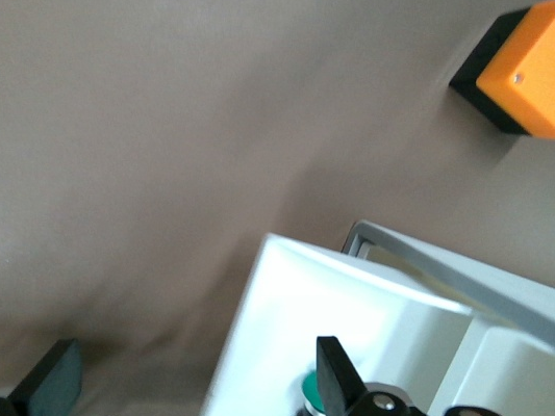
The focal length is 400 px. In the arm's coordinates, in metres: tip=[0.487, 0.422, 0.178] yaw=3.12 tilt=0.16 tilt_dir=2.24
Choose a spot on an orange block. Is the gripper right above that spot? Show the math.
Orange block: at (516, 79)
Going straight down, the gripper lands at: (187, 220)
Error right in the picture ≈ 0.235 m
Error up in the picture ≈ 0.110 m
Picture right, in the arm's axes = (cos(yaw), sin(yaw)) = (cos(3.12), sin(3.12)) = (-1.000, 0.022)
Picture up, in the arm's axes = (-sin(yaw), cos(yaw)) = (-0.022, -1.000)
Move = error right × picture right + error up × picture up = 0.235 × (-1.000, 0.022) + 0.110 × (-0.022, -1.000) = (-0.237, -0.105) m
Goal = tip + move = (0.487, 0.422) + (-0.237, -0.105) = (0.250, 0.317) m
Distance to move = √((-0.237)² + (-0.105)²) = 0.259 m
Lined up (within 0.02 m)? 0.259 ≥ 0.02, so no
